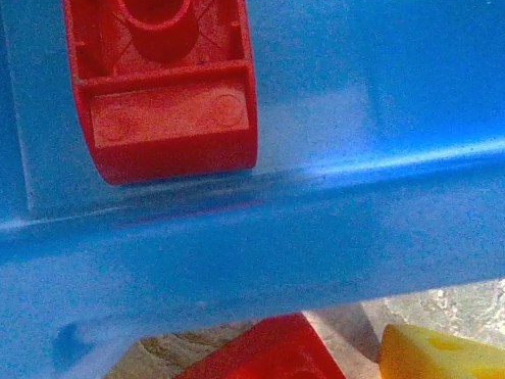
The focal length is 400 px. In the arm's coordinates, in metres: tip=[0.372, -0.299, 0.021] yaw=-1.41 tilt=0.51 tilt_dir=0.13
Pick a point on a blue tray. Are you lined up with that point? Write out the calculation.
Blue tray: at (381, 53)
Where the gripper would land: (222, 350)
Error right in the picture ≈ 0.036 m
Error up in the picture ≈ 0.068 m
Picture right, in the arm's axes = (cos(yaw), sin(yaw)) = (cos(-1.41), sin(-1.41)) = (0.160, -0.987)
Picture up, in the arm's axes = (-sin(yaw), cos(yaw)) = (0.987, 0.160)
Move = error right * picture right + error up * picture up = 0.036 * (0.160, -0.987) + 0.068 * (0.987, 0.160) = (0.073, -0.025) m
New position = tip + move = (0.372, -0.299) + (0.073, -0.025) = (0.445, -0.324) m
Length of the move = sqrt(0.073^2 + (-0.025)^2) = 0.077 m
Lined up (within 0.02 m)? 0.077 >= 0.02, so no
